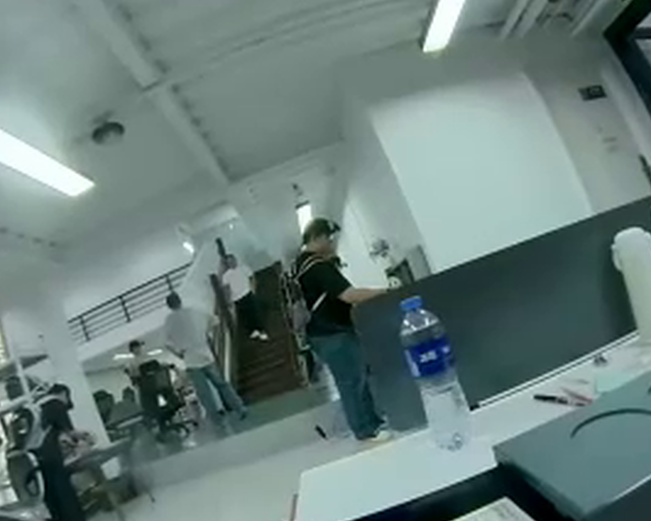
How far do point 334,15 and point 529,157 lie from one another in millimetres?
1751

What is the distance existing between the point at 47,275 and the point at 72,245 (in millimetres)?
458

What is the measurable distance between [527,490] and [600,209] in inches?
130.62

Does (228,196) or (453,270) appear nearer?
(453,270)

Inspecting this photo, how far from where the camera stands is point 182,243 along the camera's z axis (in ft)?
12.247

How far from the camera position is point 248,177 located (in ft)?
12.661

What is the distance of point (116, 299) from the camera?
11.686 feet

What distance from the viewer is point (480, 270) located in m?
0.622

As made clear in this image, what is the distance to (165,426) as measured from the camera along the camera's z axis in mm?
3299

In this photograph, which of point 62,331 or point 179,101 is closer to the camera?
point 179,101

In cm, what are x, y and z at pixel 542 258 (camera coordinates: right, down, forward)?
(38.8, -1.6, 63.2)

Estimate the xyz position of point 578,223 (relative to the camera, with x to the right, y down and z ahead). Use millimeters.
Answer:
(473, -85, 646)

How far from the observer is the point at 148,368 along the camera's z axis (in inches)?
134.38

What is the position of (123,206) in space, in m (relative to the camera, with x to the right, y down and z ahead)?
(-2.007, -0.609, 3.460)

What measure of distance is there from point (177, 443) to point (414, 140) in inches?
139.46

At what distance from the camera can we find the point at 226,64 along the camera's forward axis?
2.388 meters

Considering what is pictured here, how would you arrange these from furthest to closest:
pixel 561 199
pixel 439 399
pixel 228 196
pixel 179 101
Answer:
pixel 228 196
pixel 561 199
pixel 179 101
pixel 439 399

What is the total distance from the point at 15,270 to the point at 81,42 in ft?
9.436

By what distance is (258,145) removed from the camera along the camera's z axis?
3524 millimetres

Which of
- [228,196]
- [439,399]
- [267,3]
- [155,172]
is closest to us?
[439,399]

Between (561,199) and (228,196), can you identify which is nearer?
(561,199)

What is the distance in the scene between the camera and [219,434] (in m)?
3.323

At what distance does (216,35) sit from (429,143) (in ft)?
5.324
